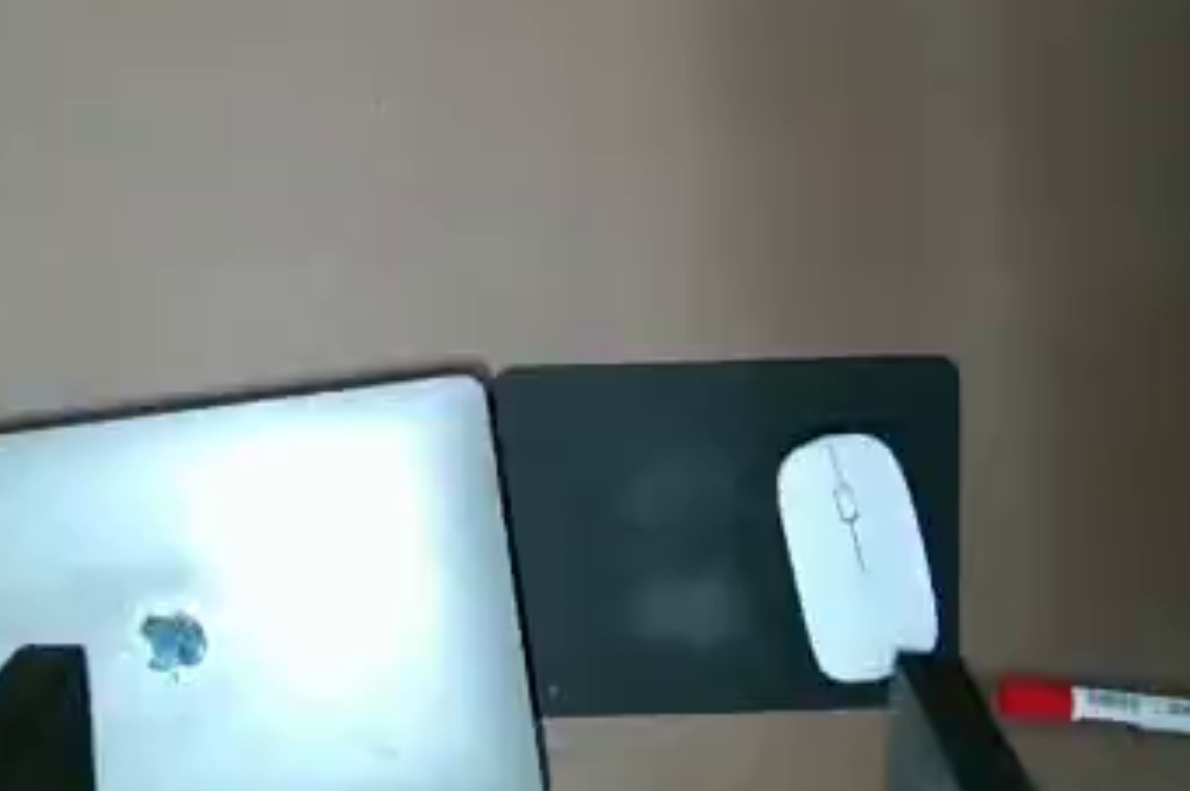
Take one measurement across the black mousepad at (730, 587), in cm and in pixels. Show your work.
Real span: about 16.1 cm
Opposite edges: (725, 365), (734, 712)
Span in pixels = sqrt((734 - 725)^2 + (712 - 365)^2) = 347 px
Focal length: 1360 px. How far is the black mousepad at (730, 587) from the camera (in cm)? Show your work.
Distance from the camera = focal length * real span / span in pixels = 1360 * 16.1 / 347 = 63.1 cm
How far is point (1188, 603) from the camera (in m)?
0.62
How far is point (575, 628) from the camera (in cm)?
61.4
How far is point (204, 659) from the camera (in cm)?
60.7
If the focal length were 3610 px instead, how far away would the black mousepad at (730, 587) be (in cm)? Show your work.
Distance from the camera = focal length * real span / span in pixels = 3610 * 16.1 / 347 = 167.5 cm
